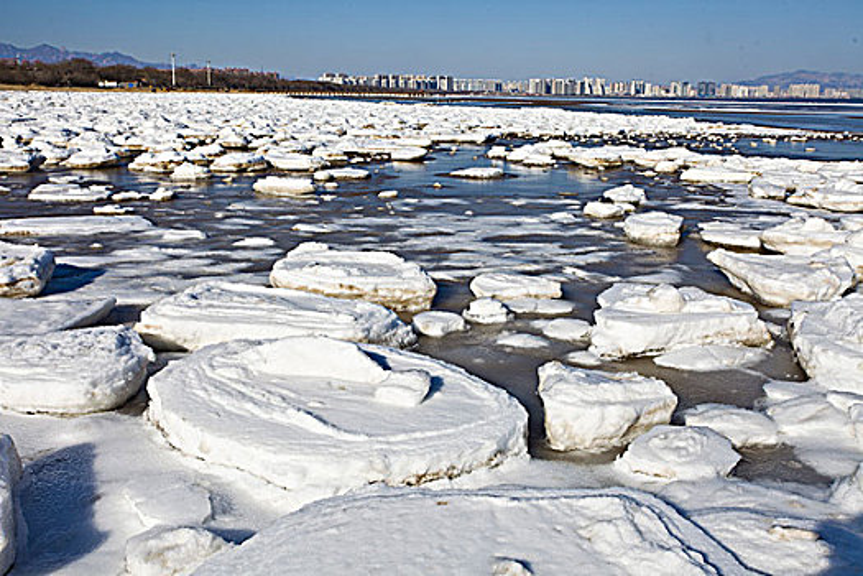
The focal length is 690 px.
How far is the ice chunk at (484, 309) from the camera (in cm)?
530.5
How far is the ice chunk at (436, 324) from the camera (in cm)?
503.5
